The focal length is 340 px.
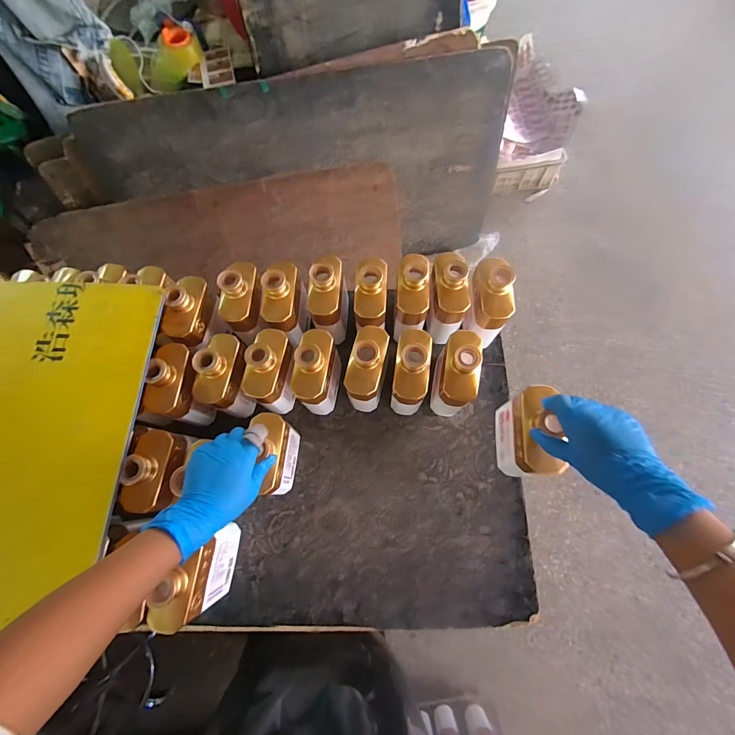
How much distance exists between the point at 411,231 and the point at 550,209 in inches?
30.77

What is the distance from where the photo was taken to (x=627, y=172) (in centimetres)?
175.9

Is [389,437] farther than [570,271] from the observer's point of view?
No

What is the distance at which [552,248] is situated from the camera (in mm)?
1545

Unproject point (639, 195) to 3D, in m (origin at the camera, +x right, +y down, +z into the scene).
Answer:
(1.369, -0.865, 1.715)

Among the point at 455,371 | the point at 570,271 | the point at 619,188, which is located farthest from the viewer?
the point at 619,188

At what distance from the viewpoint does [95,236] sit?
1.134m

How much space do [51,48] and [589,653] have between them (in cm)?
232.4

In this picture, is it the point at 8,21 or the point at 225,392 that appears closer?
the point at 225,392

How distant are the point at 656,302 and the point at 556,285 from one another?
40.4 cm

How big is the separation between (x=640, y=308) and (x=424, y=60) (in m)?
1.274

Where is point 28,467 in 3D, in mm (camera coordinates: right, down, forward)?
(-558, 165, 560)

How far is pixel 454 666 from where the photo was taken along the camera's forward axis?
1.062 m

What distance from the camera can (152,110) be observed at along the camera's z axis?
0.959 meters

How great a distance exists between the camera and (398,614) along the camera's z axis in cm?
54.1

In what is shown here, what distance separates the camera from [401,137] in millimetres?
1073

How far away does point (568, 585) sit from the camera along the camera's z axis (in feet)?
3.718

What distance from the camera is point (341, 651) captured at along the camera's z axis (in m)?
0.610

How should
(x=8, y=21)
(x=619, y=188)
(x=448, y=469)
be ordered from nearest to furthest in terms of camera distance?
(x=448, y=469), (x=8, y=21), (x=619, y=188)

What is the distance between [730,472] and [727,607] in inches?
56.15

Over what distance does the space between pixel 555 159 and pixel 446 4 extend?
800mm

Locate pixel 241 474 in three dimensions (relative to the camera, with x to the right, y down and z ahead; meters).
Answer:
(-0.152, 0.129, 0.411)
